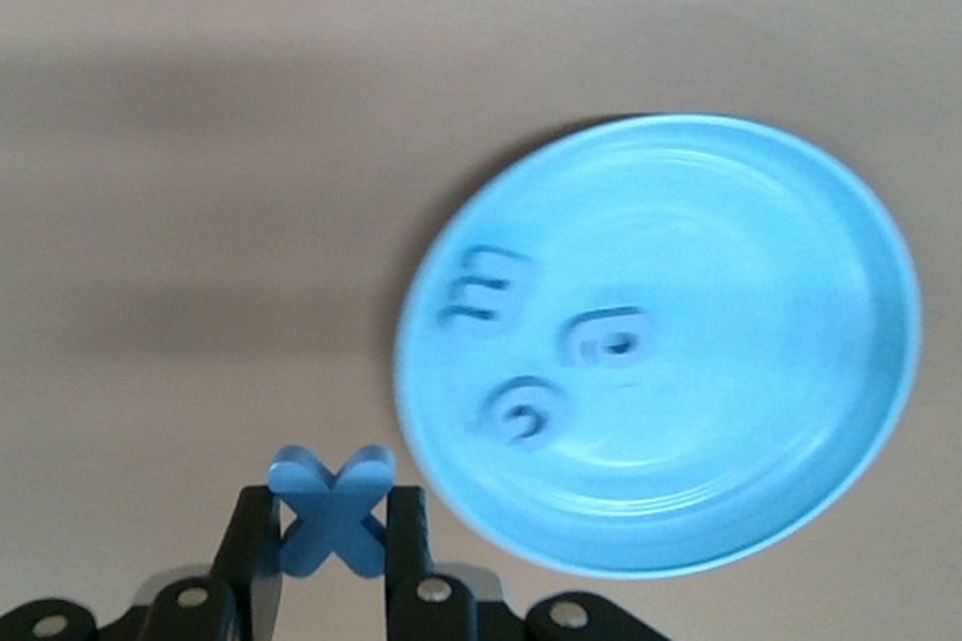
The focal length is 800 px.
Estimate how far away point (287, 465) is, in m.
0.15
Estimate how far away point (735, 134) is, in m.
0.28
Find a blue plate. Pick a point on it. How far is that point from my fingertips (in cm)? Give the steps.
Where the fingertips would meet: at (331, 531), depth: about 16.4 cm
Blue plate: at (658, 340), depth: about 32.2 cm
Forward = object depth - fingertip depth = 32.2 - 16.4 = 15.8 cm
Right of the fingertips: about 12.3 cm
Down from the fingertips: about -2.0 cm
Total distance = sqrt(forward^2 + right^2 + down^2) = sqrt(15.8^2 + 12.3^2 + (-2.0)^2) = 20.1 cm
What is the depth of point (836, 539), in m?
0.35
